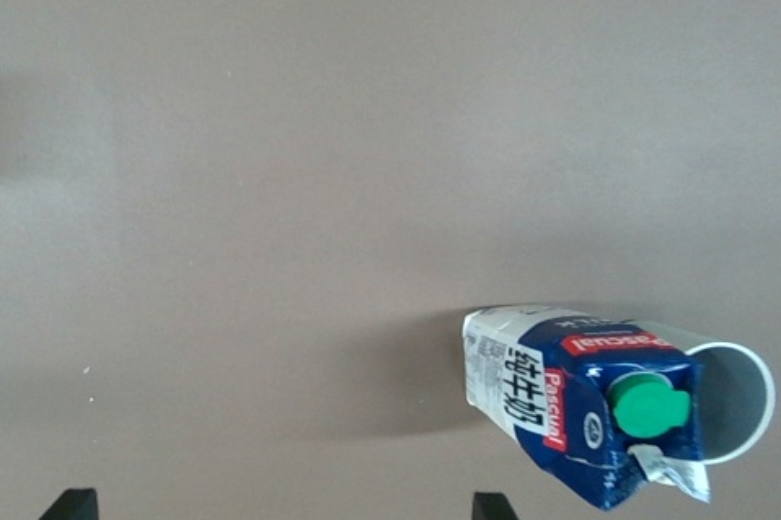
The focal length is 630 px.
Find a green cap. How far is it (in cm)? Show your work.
Location: (648, 406)
Opposite edges: (615, 418), (677, 389)
Size in the image = sqrt((677 - 615)^2 + (418 - 389)^2) = 68 px
Actual size ≈ 3.3 cm
Distance from the camera = focal length * actual size / size in the image = 630 * 3.3 / 68 = 30.6 cm
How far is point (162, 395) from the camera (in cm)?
48.9
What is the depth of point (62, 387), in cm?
48.4
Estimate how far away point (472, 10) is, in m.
0.461
